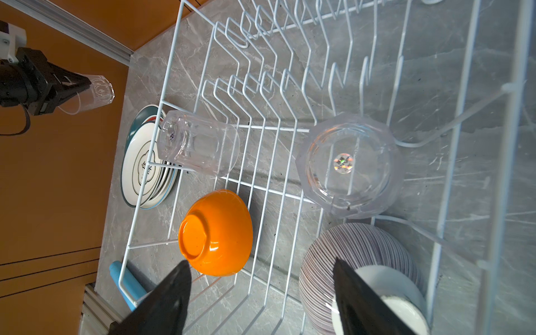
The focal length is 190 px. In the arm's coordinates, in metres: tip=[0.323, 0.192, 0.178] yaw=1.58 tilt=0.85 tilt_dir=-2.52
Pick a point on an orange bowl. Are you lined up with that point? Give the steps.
Orange bowl: pixel (215, 232)
Spot straight below the gripper: (320, 236)
Error right in the picture ≈ -0.124 m
Error up in the picture ≈ -0.003 m
Picture right, in the arm's axes = (cos(yaw), sin(yaw)) = (cos(1.58), sin(1.58)) = (-0.009, 1.000)
Picture up, in the arm's axes = (-sin(yaw), cos(yaw)) = (-1.000, -0.009)
Move = error right · picture right + error up · picture up = -0.124 · (-0.009, 1.000) + (-0.003) · (-1.000, -0.009) = (0.004, -0.124) m
Goal = tip + move = (0.323, 0.192) + (0.004, -0.124) = (0.327, 0.068) m
Length of the move = √(0.004² + (-0.124)²) = 0.124 m
Lined up (within 0.02 m)? 0.124 ≥ 0.02, so no
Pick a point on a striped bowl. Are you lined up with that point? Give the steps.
Striped bowl: pixel (356, 246)
Spot straight below the gripper: (320, 236)
Error right in the picture ≈ 0.032 m
Error up in the picture ≈ -0.003 m
Picture right, in the arm's axes = (cos(yaw), sin(yaw)) = (cos(1.58), sin(1.58)) = (-0.009, 1.000)
Picture up, in the arm's axes = (-sin(yaw), cos(yaw)) = (-1.000, -0.009)
Move = error right · picture right + error up · picture up = 0.032 · (-0.009, 1.000) + (-0.003) · (-1.000, -0.009) = (0.003, 0.032) m
Goal = tip + move = (0.323, 0.192) + (0.003, 0.032) = (0.326, 0.224) m
Length of the move = √(0.003² + 0.032²) = 0.032 m
Lined up (within 0.02 m)? 0.032 ≥ 0.02, so no
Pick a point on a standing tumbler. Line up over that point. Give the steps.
Standing tumbler: pixel (349, 165)
Spot straight below the gripper: (320, 236)
Error right in the picture ≈ 0.038 m
Error up in the picture ≈ 0.054 m
Picture right, in the arm's axes = (cos(yaw), sin(yaw)) = (cos(1.58), sin(1.58)) = (-0.009, 1.000)
Picture up, in the arm's axes = (-sin(yaw), cos(yaw)) = (-1.000, -0.009)
Move = error right · picture right + error up · picture up = 0.038 · (-0.009, 1.000) + 0.054 · (-1.000, -0.009) = (-0.054, 0.038) m
Goal = tip + move = (0.323, 0.192) + (-0.054, 0.038) = (0.269, 0.230) m
Length of the move = √((-0.054)² + 0.038²) = 0.066 m
Already lined up (within 0.02 m)? 0.066 ≥ 0.02, so no
